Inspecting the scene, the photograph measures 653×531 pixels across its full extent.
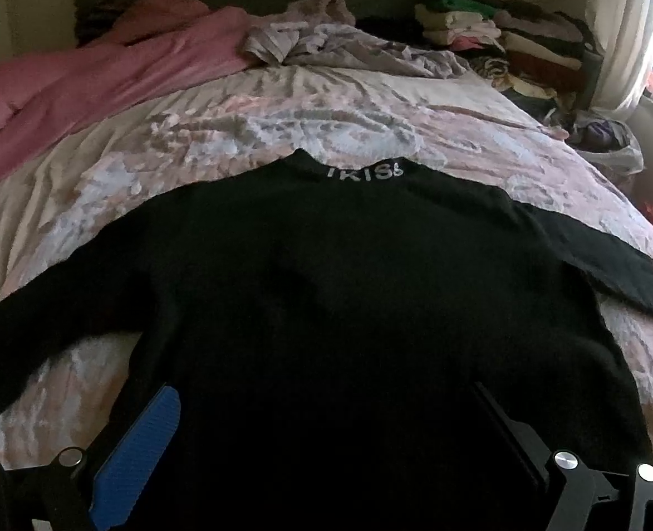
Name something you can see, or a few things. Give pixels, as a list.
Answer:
- pink blanket (11, 138)

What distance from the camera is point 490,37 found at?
129.2 centimetres

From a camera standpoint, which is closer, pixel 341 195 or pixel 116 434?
pixel 116 434

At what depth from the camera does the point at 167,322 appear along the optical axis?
8.52 inches

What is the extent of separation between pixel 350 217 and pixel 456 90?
0.779 meters

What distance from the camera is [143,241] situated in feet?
0.899

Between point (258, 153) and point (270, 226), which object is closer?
point (270, 226)

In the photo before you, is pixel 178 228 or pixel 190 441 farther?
pixel 178 228

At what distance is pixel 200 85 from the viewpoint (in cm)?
74.6

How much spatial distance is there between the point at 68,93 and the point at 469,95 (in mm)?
1037

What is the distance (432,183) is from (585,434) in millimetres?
301

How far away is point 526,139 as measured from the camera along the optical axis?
0.609 meters

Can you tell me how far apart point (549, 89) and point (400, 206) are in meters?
1.764

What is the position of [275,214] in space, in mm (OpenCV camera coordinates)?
(-47, -47, 310)

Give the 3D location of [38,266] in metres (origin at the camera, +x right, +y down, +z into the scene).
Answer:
(-0.300, -0.007, 0.266)

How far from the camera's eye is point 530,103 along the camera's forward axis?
1372 millimetres

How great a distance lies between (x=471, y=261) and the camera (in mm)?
292

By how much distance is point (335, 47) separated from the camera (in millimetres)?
908
